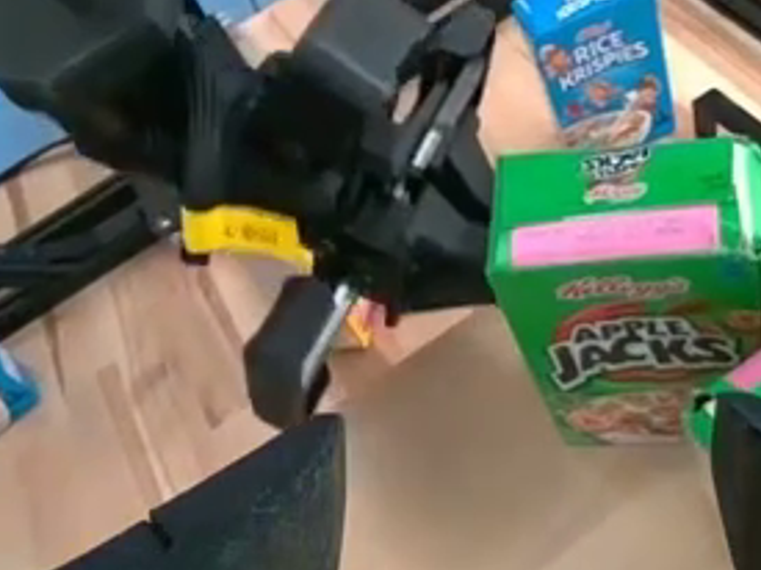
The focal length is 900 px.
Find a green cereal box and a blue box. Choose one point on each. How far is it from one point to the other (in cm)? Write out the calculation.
Green cereal box: pixel (629, 231), depth ≈ 23.5 cm
Blue box: pixel (585, 15), depth ≈ 50.9 cm
Offset in the image plane ≈ 14.0 cm
Depth offset = 50.9 - 23.5 = 27.4 cm
Total distance = √(offset in the image plane² + depth offset²) = √(14.0² + 27.4²) = 30.8 cm
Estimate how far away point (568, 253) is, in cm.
23.7
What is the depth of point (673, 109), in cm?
60.6
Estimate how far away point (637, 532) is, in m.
0.315
